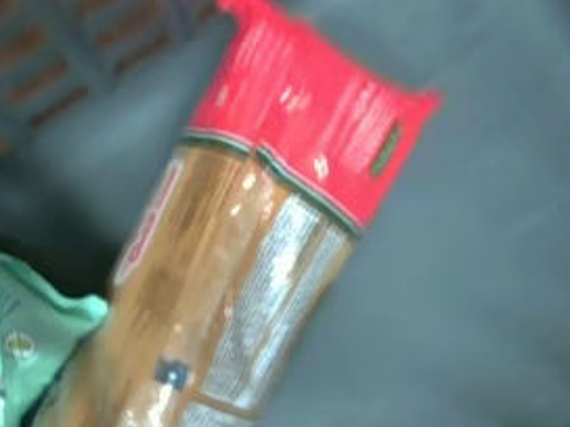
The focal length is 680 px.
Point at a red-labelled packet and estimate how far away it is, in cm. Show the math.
Pixel: (296, 105)
Edges: (222, 62), (399, 166)
Span in pixels = sqrt((399 - 222)**2 + (166 - 62)**2) = 205 px
Physical span ~ 7.6 cm
Distance from the camera = focal length * physical span / span in pixels = 680 * 7.6 / 205 = 25.2 cm
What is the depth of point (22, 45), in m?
0.205
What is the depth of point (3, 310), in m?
0.236
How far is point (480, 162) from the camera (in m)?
0.281
